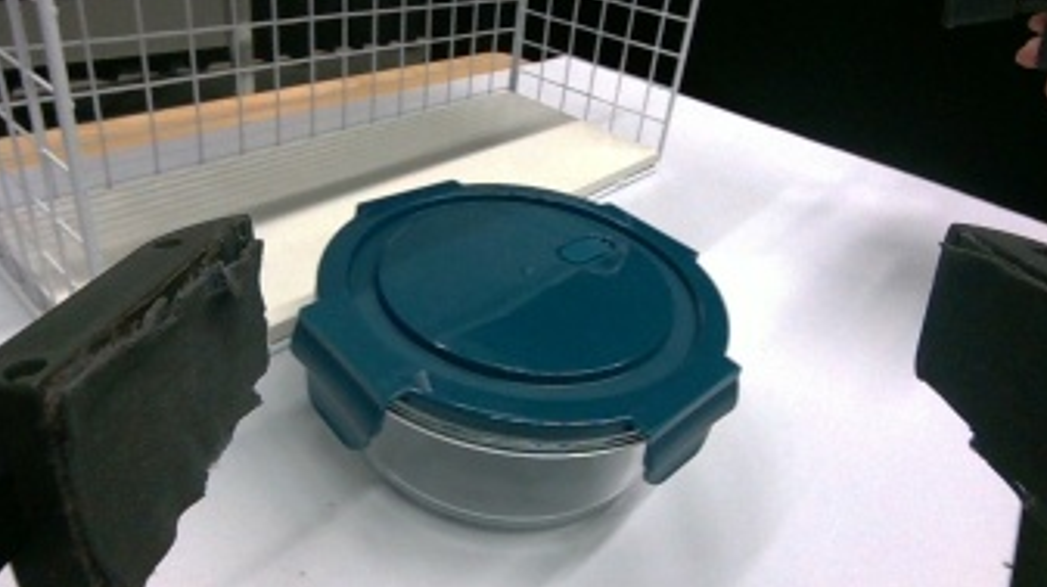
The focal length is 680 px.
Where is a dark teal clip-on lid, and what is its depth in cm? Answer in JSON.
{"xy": [517, 340], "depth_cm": 21.5}
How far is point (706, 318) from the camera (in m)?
0.240
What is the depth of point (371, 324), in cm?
21.5
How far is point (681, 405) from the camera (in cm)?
20.3
